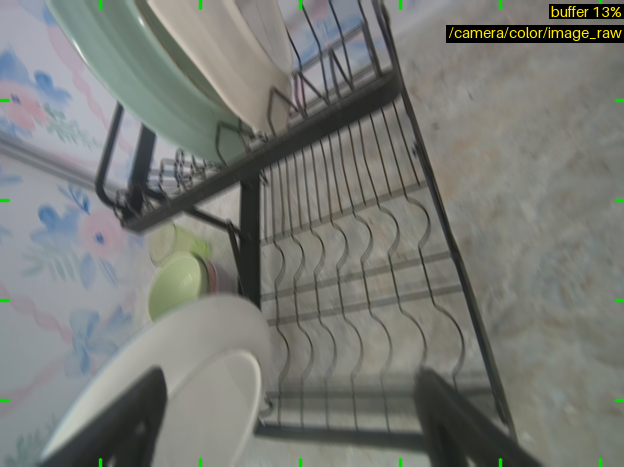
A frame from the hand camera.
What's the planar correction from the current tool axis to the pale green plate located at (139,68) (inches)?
left by 3, up by 4
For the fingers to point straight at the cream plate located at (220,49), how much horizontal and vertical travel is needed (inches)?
left by 1, up by 4
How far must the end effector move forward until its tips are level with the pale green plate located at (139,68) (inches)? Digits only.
4
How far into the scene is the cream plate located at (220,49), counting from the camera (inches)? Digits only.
5
